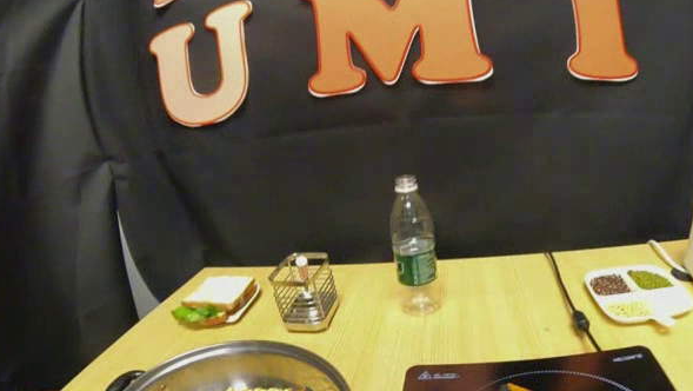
**Assess if the surface at (110, 108) is at a larger distance from the camera than the desk at (472, 316). Reply YES or NO.**
YES

**Which of the surface at (553, 77) and the surface at (358, 240) is at the greater distance from the camera?**
Seen from the camera, of the surface at (553, 77) and the surface at (358, 240) the further one is the surface at (358, 240).

**Does the surface at (660, 119) or the surface at (614, 320) sit farther from the camera?**
As for the surface at (660, 119) and the surface at (614, 320), the farther away is the surface at (660, 119).

**Give me the range from the camera to the surface at (380, 166). Measure in centimetres.**
From the look of it, the surface at (380, 166) is 75.6 cm from the camera.

**what is distance between the desk at (472, 316) and the surface at (385, 305)
Measure in centimetres.**
The direct distance between the desk at (472, 316) and the surface at (385, 305) works out to 14.7 cm.

**Work out how far the surface at (385, 305) is from the camera's viewpoint. Measure in centimetres.**
The surface at (385, 305) lies at roughly 58.0 cm from the camera.

